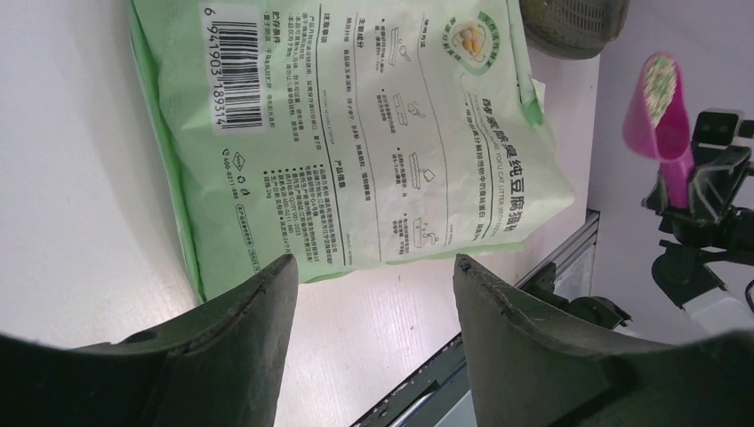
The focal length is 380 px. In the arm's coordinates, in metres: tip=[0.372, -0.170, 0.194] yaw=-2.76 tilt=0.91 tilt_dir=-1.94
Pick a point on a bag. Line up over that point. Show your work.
Bag: at (352, 129)
Going straight down, the gripper lands at: (247, 205)
Offset right in the picture ≈ 0.074 m
Offset up in the picture ≈ 0.045 m
Picture right, in the arm's axes = (cos(yaw), sin(yaw)) = (cos(-2.76), sin(-2.76)) = (-0.928, -0.372)
Picture up, in the arm's axes = (-sin(yaw), cos(yaw)) = (0.372, -0.928)
Move = offset right * picture right + offset up * picture up = 0.074 * (-0.928, -0.372) + 0.045 * (0.372, -0.928) = (-0.052, -0.069) m
Goal = tip + move = (0.372, -0.170) + (-0.052, -0.069) = (0.320, -0.239) m
Distance to move = sqrt((-0.052)^2 + (-0.069)^2) = 0.086 m
Lined up to begin with (within 0.02 m)? 0.086 >= 0.02, so no
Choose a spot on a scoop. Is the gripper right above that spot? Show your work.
Scoop: at (655, 124)
Going straight down, the gripper lands at: (247, 205)
Offset right in the picture ≈ 0.313 m
Offset up in the picture ≈ 0.045 m
Picture right, in the arm's axes = (cos(yaw), sin(yaw)) = (cos(-2.76), sin(-2.76)) = (-0.928, -0.372)
Picture up, in the arm's axes = (-sin(yaw), cos(yaw)) = (0.372, -0.928)
Move = offset right * picture right + offset up * picture up = 0.313 * (-0.928, -0.372) + 0.045 * (0.372, -0.928) = (-0.274, -0.158) m
Goal = tip + move = (0.372, -0.170) + (-0.274, -0.158) = (0.098, -0.328) m
Distance to move = sqrt((-0.274)^2 + (-0.158)^2) = 0.316 m
Lined up (within 0.02 m)? 0.316 >= 0.02, so no
